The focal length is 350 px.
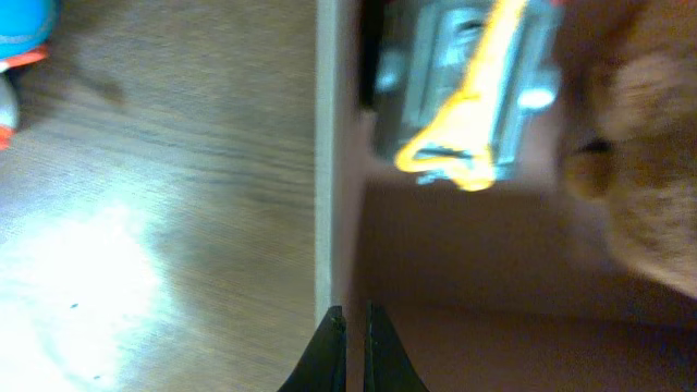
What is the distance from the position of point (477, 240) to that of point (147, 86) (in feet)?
0.62

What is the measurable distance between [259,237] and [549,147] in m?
0.15

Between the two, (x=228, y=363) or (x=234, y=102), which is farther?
(x=228, y=363)

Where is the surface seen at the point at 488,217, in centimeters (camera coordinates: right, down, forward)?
(7.1, 1.1, 17.5)

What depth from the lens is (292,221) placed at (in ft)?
0.63

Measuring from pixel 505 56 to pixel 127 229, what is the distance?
21.4 centimetres

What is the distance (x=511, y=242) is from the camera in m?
0.18

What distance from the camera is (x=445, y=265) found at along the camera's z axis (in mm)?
186

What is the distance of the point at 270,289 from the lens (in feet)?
0.67

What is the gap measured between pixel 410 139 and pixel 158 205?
15.5 centimetres

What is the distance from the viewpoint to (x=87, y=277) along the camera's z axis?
0.22m

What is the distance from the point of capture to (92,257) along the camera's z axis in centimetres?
21.8

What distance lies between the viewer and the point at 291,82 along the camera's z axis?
171 mm

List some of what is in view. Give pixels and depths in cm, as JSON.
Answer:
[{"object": "brown plush toy", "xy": [644, 142], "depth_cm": 12.8}]

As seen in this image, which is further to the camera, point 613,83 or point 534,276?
point 534,276

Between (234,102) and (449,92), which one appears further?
(234,102)

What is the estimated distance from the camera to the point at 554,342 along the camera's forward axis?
0.18m

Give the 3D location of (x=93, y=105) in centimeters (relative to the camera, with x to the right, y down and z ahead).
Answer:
(-13.7, -4.9, 18.9)
